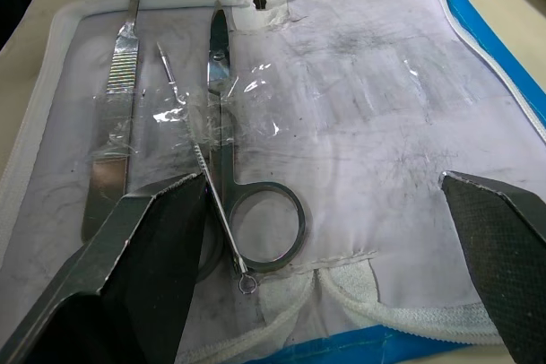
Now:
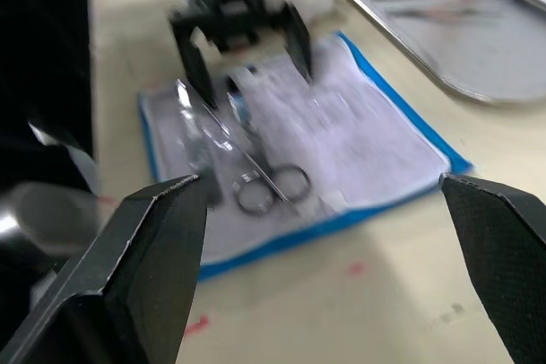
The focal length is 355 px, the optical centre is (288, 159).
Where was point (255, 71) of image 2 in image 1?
[263, 1]
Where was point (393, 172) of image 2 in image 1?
hidden
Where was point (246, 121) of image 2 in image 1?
[217, 86]
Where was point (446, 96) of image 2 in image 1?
out of view
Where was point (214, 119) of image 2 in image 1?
[169, 75]
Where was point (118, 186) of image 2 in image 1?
out of view
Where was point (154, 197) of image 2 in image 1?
on the gripper
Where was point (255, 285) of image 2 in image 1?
out of view
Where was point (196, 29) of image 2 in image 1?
out of view
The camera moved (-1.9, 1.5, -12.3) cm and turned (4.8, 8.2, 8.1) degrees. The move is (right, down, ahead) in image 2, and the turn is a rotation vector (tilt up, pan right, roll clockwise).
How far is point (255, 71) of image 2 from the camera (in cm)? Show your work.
In image 1: (263, 1)
Lens distortion: small
Corrected for the turn = (263, 1) rotated by (-4.8, -8.2, -8.1) degrees = (193, 41)
Parallax in x = 193 - 255 = -62 px
Pixels from centre = 193 - 288 = -95 px
Depth = (focal length * move right - pixels from centre * move ahead) / parallax = (355 * (-1.9) - (-95) * (-12.3)) / (-62) = (-674.5 - 1168.5) / (-62) = -1843 / (-62) = 29.7 cm
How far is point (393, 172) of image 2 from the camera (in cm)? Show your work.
In image 1: hidden, so can't triangulate
Depth: about 22.5 cm
